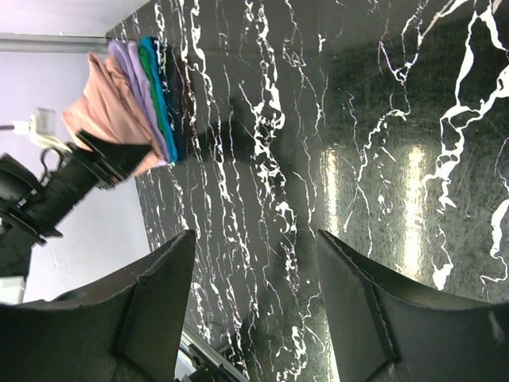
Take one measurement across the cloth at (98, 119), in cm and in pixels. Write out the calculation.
True size ≈ 12.6 cm
Endpoints: (71, 133), (137, 102)
Size in the image = √((137 − 71)² + (133 − 102)²) = 73 px
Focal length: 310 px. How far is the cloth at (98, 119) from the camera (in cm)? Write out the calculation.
Distance = focal length × true size / size in the image = 310 × 12.6 / 73 = 53.5 cm
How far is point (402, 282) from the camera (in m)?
0.084
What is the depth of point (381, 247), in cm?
31.2
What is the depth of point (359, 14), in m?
0.268
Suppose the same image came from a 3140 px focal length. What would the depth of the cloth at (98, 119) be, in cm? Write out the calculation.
Distance = focal length × true size / size in the image = 3140 × 12.6 / 73 = 542.0 cm
